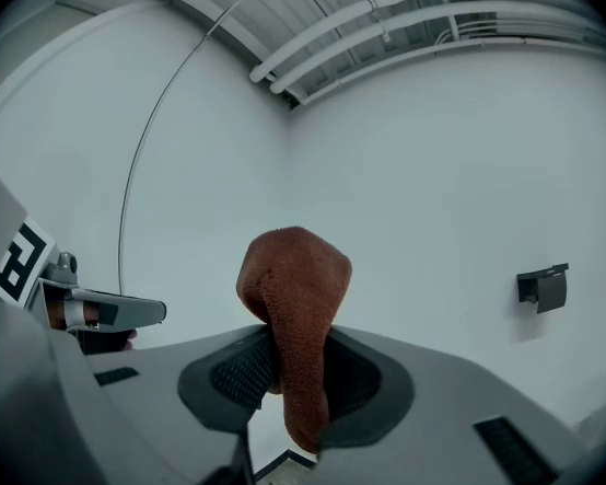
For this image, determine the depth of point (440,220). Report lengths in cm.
About 54.5 cm from the camera.
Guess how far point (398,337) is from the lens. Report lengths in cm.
I'd estimate 54.0 cm.
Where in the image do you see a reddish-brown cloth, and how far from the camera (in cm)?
(293,289), 9.0 cm
